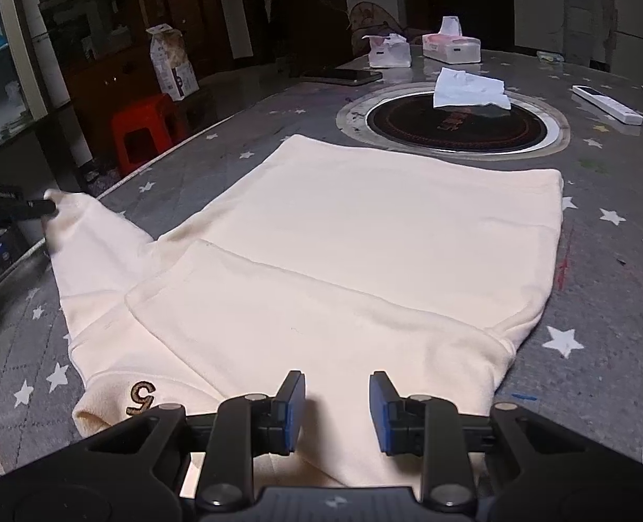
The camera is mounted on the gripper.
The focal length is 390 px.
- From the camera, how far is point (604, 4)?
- 265.6 centimeters
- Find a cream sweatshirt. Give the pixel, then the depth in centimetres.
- (335, 258), 25.9 centimeters
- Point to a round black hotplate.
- (457, 124)
